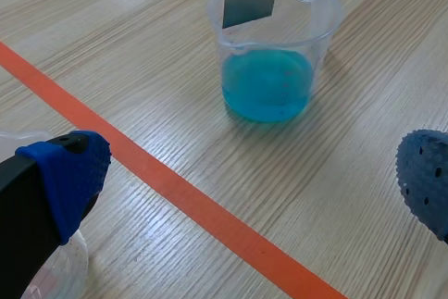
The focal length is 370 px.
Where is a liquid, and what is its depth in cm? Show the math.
Location: (266, 82)
Edge pixels: (222, 85), (311, 85)
Size in the image = 311 − 222 = 89 px
True size ≈ 6.7 cm
Depth = focal length × true size ÷ size in the image = 370 × 6.7 ÷ 89 = 27.9 cm
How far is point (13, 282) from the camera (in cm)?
7.7
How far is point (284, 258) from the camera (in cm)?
22.1
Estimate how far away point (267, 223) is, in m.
0.24
